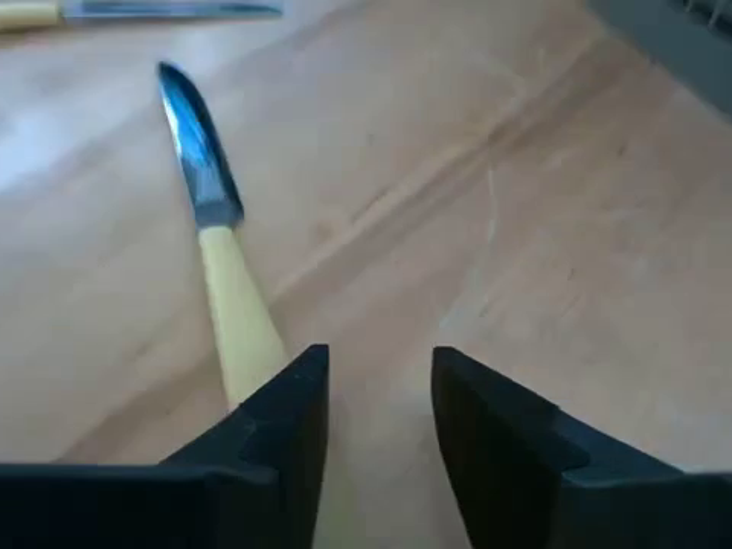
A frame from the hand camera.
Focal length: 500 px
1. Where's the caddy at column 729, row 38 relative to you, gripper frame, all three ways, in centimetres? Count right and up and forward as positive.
(13.6, 7.7, 9.8)
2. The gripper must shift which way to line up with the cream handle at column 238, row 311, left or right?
left
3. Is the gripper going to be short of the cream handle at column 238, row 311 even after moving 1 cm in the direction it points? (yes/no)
Yes
